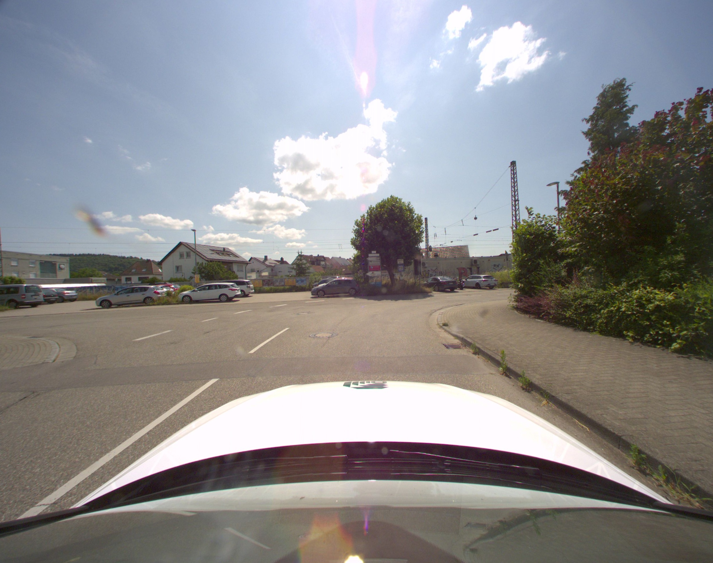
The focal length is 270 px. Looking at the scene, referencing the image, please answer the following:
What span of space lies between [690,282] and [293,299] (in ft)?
66.4

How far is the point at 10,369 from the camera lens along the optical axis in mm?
5682

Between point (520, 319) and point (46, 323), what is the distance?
21.7 m

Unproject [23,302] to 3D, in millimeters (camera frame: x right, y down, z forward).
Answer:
(-26217, 1761, 20695)

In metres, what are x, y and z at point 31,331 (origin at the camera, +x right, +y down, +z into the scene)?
(-13.94, 2.17, 11.26)

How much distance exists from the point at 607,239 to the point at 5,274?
99264mm

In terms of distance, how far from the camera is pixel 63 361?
630 centimetres

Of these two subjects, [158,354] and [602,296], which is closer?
[602,296]

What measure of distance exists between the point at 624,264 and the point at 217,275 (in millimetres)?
52414

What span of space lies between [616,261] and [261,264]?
250 ft

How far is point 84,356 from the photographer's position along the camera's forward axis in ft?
21.9

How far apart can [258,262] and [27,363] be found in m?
72.0

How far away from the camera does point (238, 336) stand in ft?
26.4

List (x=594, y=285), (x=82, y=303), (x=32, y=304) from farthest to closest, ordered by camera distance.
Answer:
(x=82, y=303) → (x=32, y=304) → (x=594, y=285)

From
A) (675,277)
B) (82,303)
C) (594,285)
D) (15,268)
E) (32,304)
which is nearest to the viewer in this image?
(675,277)

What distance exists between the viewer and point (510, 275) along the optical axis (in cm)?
1092

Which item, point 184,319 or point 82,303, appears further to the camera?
point 82,303

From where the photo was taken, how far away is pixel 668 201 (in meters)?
5.72

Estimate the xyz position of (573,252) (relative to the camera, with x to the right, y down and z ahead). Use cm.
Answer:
(621, -80, 782)

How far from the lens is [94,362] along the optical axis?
6.05m

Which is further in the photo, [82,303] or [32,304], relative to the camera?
[82,303]

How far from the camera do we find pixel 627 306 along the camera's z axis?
204 inches

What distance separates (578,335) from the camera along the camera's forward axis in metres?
5.68
